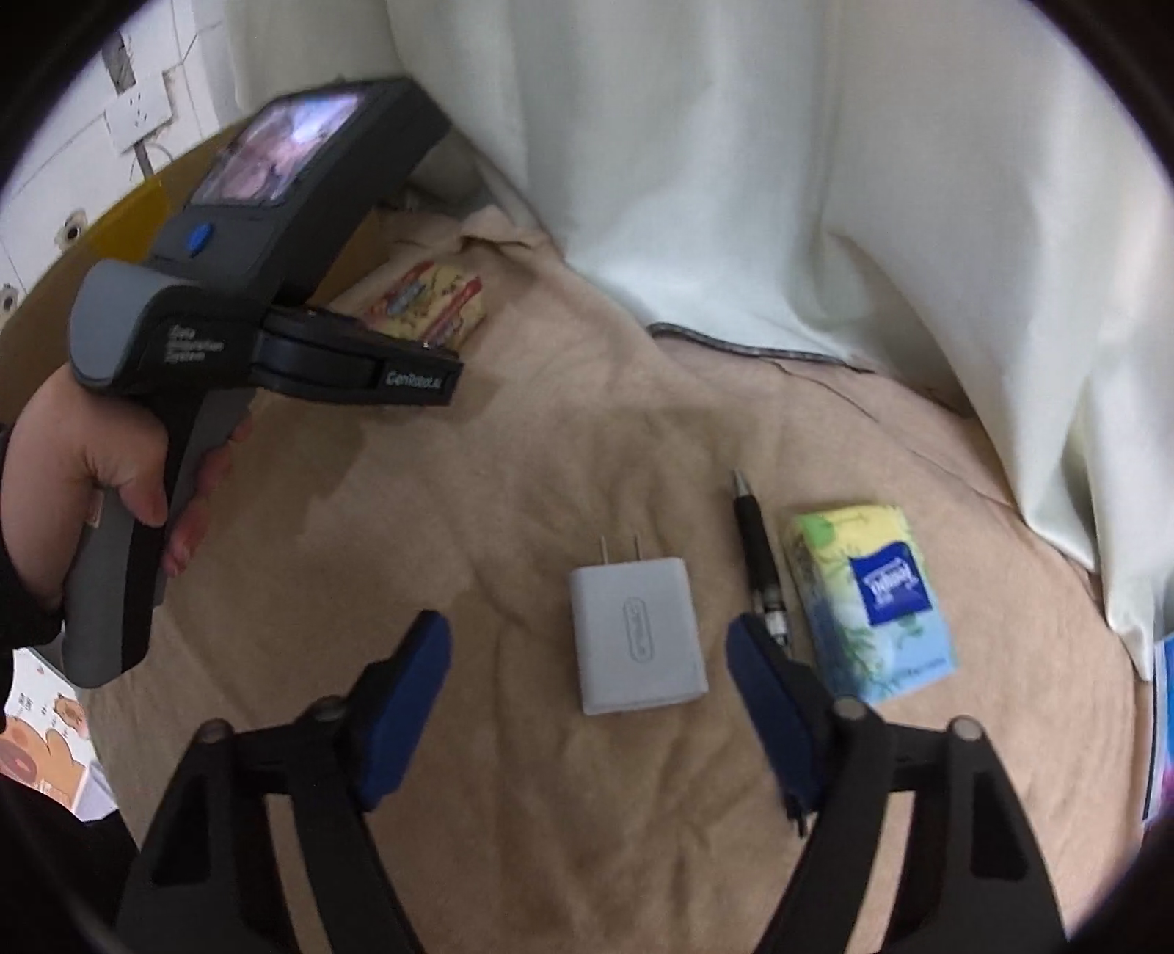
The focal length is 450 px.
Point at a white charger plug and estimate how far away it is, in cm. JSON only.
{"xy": [637, 643], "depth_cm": 12.7}
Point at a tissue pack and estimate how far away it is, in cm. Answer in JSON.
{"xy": [882, 641], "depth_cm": 11.5}
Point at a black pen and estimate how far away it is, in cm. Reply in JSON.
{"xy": [760, 561], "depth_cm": 15.3}
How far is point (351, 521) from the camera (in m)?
0.178
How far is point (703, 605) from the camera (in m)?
0.155
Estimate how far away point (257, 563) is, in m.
0.167
